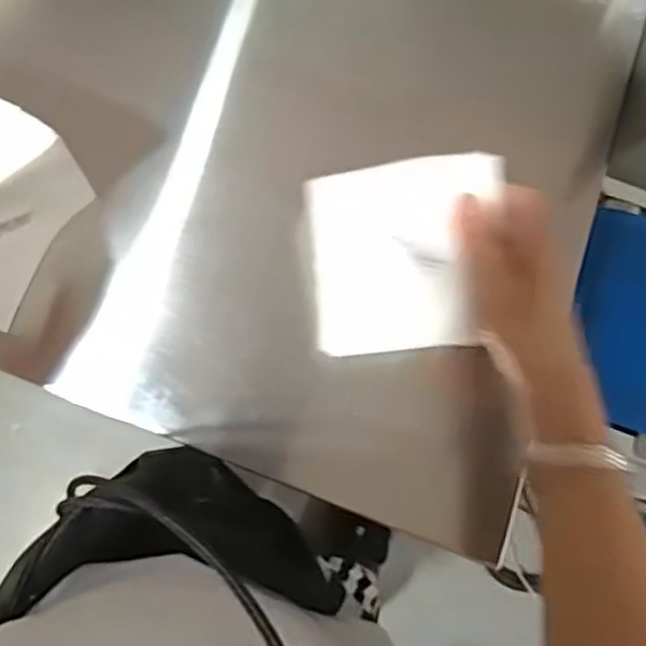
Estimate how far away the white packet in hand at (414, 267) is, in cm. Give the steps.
Edge pixels: (403, 159), (403, 351)
Physical size ≈ 12.3 cm
Size in pixels = 351 - 159 = 192 px
Focal length ≈ 680 px
Depth = focal length * physical size / size in pixels = 680 * 12.3 / 192 = 43.6 cm
